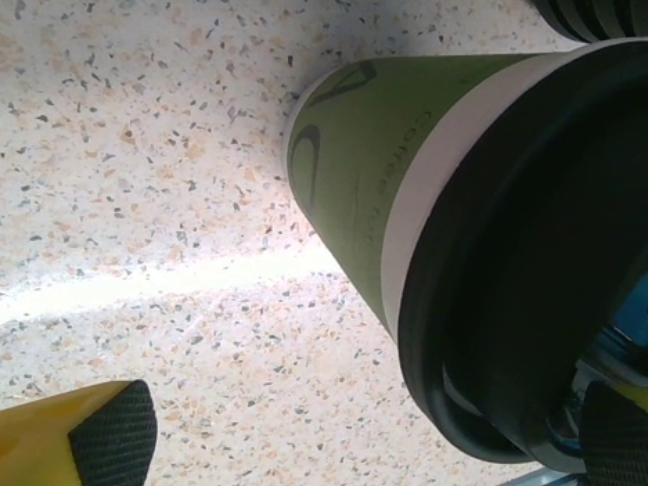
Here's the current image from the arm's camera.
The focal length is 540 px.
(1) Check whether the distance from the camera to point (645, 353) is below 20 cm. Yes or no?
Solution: yes
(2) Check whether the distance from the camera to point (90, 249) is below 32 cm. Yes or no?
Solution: yes
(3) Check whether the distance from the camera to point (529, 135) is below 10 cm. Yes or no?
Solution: yes
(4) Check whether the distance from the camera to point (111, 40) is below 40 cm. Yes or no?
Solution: yes
